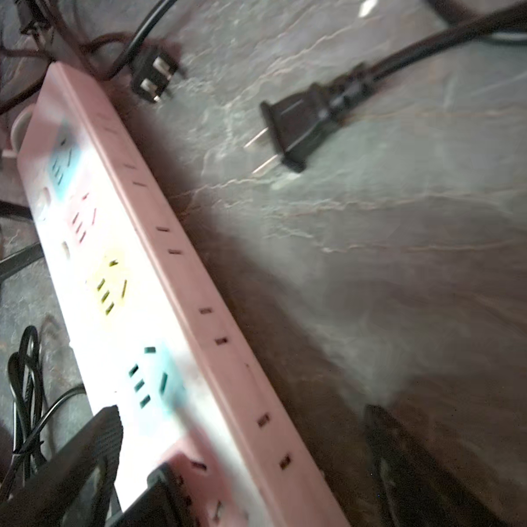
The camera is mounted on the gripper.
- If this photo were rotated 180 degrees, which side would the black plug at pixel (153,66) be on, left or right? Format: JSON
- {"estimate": "right"}
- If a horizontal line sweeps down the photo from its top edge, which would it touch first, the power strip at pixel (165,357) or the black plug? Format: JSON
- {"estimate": "the black plug"}
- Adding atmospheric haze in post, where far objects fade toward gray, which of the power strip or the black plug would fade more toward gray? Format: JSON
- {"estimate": "the black plug"}
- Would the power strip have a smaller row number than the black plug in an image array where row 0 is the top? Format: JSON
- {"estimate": "no"}
